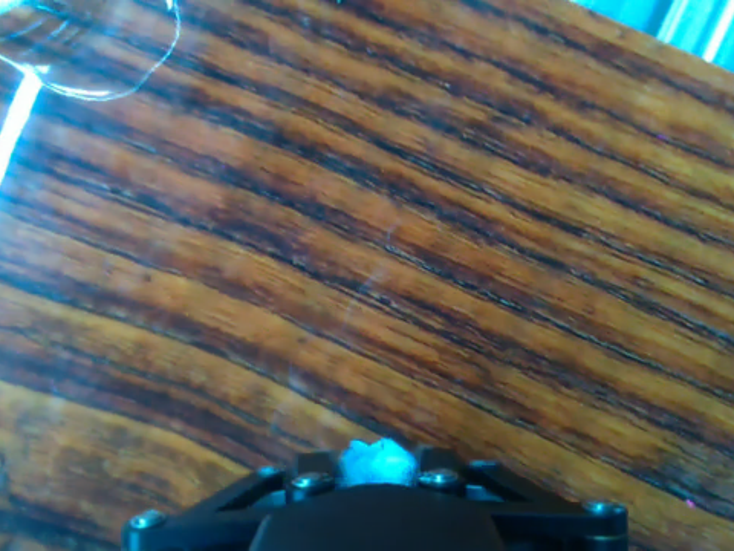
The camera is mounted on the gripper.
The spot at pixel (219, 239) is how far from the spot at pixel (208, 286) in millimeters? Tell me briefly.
About 19 mm apart.
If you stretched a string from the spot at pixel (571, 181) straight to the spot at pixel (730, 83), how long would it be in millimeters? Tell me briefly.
Roughly 71 mm in a straight line.
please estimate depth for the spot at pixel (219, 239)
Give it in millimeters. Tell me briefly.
Depth: 273 mm.
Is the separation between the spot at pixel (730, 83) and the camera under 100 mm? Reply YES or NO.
NO
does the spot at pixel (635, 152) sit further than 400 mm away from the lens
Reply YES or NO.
NO
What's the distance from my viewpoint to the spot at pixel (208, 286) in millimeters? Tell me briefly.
Maybe 275 mm.
